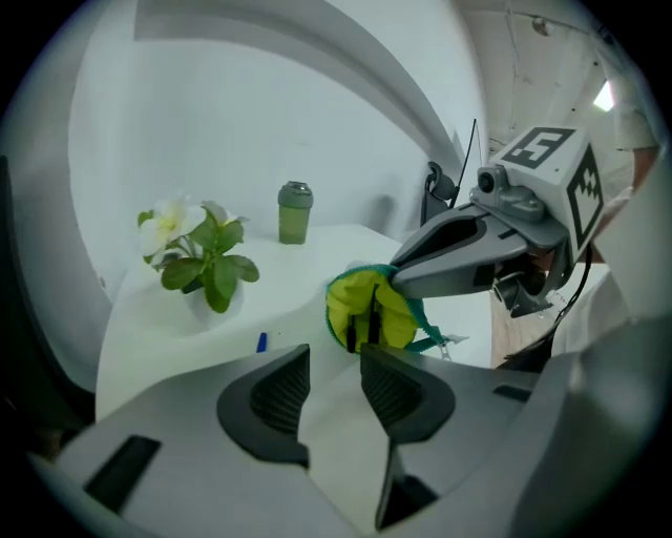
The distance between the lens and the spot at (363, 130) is 568mm.
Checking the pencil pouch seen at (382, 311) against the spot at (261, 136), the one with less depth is the pencil pouch seen at (382, 311).
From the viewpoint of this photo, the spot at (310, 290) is 259mm away.
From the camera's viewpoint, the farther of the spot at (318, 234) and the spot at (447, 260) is the spot at (318, 234).
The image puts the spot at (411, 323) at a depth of 140mm.
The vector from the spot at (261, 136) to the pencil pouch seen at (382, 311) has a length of 555mm.
